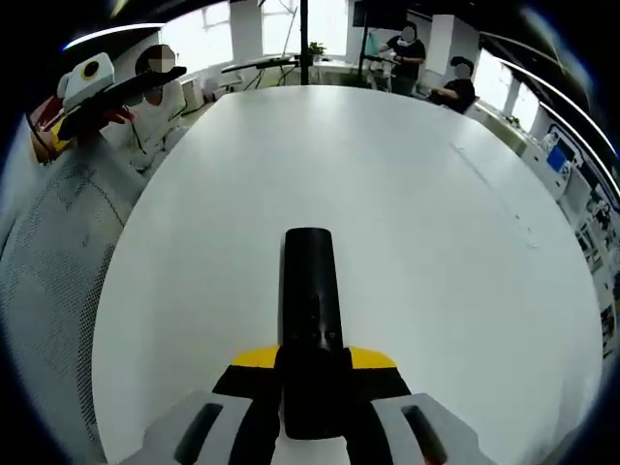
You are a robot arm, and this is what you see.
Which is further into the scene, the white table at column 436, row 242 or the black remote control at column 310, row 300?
white table
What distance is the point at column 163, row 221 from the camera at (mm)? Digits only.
187
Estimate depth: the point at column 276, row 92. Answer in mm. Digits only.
489
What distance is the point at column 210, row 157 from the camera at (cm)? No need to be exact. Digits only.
26
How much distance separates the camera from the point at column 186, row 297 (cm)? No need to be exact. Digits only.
14
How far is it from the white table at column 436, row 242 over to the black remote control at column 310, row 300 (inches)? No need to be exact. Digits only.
6
